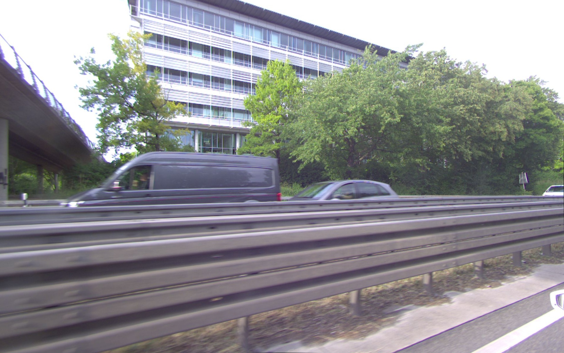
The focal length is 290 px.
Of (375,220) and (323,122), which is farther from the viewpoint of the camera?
(323,122)

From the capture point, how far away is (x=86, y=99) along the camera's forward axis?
65.3ft

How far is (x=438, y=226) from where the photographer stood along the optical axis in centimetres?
369

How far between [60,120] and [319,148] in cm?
1602

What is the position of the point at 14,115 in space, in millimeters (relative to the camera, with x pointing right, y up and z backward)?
(-13208, 2979, -14185)

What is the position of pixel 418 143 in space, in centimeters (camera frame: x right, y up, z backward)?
(1052, 268, -2270)

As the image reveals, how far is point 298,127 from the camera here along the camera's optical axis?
66.6 feet

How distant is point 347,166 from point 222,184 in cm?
1418

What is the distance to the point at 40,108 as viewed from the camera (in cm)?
1462

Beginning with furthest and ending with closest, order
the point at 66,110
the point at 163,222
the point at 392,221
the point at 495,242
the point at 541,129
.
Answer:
the point at 541,129 → the point at 66,110 → the point at 495,242 → the point at 163,222 → the point at 392,221

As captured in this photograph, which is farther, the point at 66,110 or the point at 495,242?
the point at 66,110

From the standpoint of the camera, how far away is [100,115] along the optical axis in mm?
22333

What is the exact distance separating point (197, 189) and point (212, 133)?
102ft

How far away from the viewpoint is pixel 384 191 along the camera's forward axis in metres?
9.06

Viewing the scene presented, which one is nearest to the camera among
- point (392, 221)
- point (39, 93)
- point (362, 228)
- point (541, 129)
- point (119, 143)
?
point (362, 228)

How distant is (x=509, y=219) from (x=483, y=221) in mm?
894

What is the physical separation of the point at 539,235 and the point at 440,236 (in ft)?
10.3

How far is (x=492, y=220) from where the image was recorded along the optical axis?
4.46 m

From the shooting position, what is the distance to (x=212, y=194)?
938 centimetres

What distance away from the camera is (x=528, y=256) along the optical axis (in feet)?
19.1

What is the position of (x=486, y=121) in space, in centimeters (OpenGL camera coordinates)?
(1821, 496, -2599)

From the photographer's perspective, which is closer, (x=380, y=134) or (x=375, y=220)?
(x=375, y=220)

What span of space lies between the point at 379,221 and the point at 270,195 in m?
7.49
